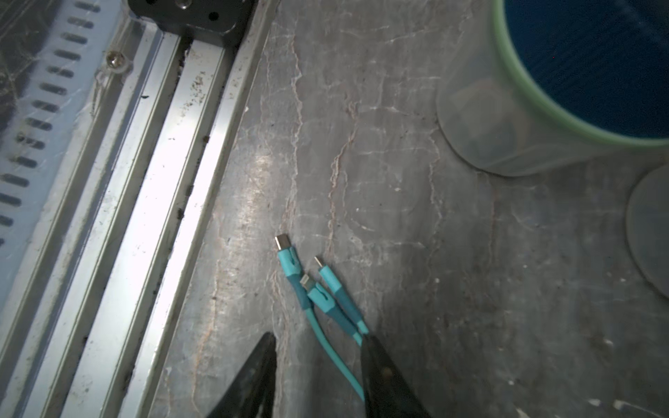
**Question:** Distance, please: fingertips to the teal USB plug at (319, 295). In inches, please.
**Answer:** The gap between the jaw tips and the teal USB plug at (319, 295) is about 1.1 in.

